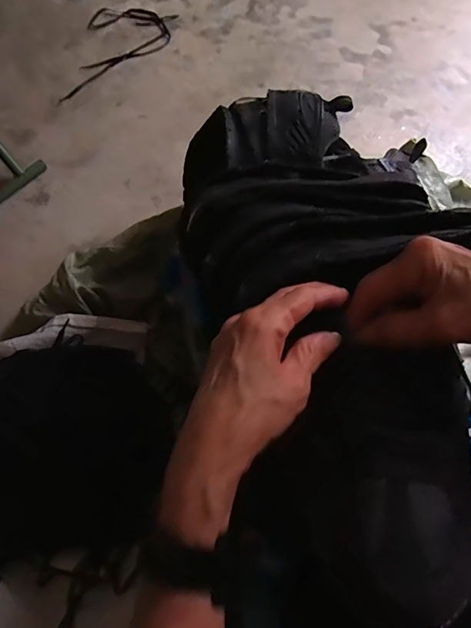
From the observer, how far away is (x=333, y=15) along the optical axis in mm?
1137

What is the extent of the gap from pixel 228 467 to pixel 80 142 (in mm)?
945

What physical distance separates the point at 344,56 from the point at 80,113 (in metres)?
0.649

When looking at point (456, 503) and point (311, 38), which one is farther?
point (311, 38)

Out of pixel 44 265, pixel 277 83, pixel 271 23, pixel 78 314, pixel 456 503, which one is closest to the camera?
pixel 456 503

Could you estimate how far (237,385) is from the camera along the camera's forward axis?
9.48 inches

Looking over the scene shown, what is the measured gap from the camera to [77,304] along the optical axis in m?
0.702

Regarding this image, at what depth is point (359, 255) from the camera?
0.305m

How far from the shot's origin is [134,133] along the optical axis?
0.971 metres

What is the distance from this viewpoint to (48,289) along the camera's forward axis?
2.340ft

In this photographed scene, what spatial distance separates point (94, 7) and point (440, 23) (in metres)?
0.877

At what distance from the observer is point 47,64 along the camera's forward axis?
105.3 centimetres

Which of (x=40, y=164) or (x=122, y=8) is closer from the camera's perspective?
(x=40, y=164)

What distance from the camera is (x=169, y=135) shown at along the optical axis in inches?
37.66

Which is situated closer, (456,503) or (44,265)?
(456,503)

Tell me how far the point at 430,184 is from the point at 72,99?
2.659ft

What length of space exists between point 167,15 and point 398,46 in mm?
595

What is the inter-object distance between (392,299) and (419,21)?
1184 mm

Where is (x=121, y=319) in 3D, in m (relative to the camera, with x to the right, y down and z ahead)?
(-0.188, 0.008, 0.732)

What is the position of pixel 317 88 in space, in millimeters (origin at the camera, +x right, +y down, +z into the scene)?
(188, -517, 1010)

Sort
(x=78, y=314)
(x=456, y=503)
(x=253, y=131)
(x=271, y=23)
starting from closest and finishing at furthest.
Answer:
1. (x=456, y=503)
2. (x=253, y=131)
3. (x=78, y=314)
4. (x=271, y=23)

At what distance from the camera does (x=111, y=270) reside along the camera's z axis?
74.6 cm

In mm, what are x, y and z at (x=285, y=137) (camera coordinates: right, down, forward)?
(58, -207, 516)
